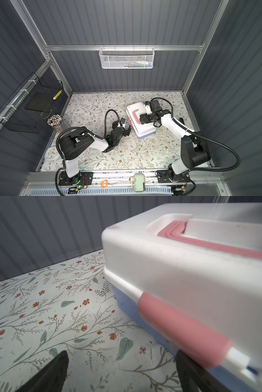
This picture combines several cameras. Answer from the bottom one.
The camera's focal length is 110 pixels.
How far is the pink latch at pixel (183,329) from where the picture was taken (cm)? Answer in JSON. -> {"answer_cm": 8.1}
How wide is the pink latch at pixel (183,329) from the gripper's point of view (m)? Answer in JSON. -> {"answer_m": 0.022}
